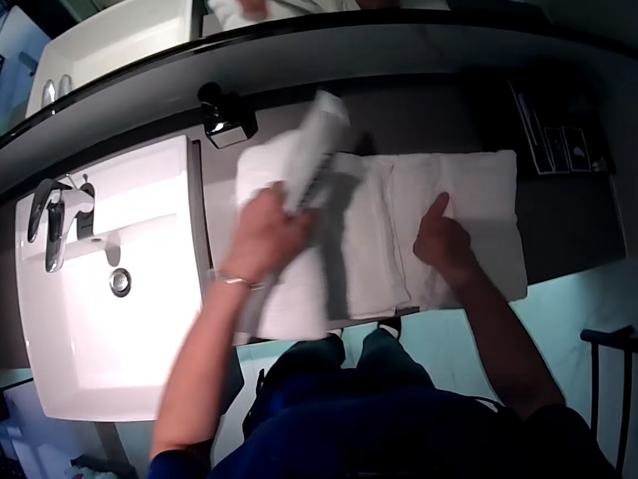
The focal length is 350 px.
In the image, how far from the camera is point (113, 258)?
64.0 centimetres

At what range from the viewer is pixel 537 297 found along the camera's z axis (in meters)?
0.97

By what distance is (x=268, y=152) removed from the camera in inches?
17.11

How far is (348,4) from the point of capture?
23.75 inches

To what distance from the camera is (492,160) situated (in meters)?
0.50

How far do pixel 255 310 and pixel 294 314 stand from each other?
0.05 metres

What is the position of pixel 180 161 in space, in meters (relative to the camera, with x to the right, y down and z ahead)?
(-0.236, -0.132, 0.538)

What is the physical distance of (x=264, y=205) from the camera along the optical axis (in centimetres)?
36.4

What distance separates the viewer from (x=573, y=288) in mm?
797

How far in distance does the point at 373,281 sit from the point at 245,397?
12.34 inches

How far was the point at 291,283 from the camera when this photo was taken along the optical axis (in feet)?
1.25

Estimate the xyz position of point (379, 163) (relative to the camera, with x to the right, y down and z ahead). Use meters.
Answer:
(0.097, -0.125, 0.550)

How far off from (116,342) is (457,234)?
716 millimetres

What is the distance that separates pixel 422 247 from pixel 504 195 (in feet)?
0.57

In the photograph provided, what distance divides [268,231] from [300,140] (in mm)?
109

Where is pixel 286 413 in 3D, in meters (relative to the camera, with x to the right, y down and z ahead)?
(-0.034, 0.157, 0.285)

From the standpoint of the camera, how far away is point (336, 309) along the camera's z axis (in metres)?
0.53
